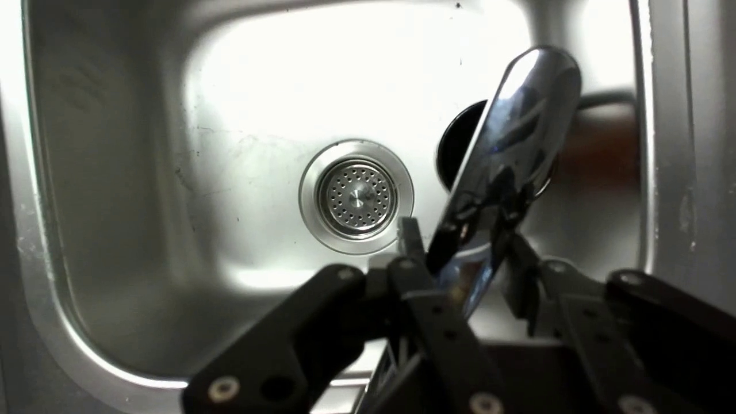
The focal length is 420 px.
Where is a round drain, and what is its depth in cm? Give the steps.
Location: (356, 190)
Endpoints: (325, 244), (386, 148)
Span in the image = sqrt((386 - 325)**2 + (244 - 148)**2) = 114 px
Physical span ~ 12.2 cm
Distance from the camera = focal length * physical span / span in the image = 420 * 12.2 / 114 = 44.9 cm
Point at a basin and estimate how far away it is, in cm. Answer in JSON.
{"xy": [198, 95], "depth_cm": 44.8}
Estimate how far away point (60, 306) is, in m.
0.32
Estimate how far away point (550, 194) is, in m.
0.42
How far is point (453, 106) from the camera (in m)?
0.43
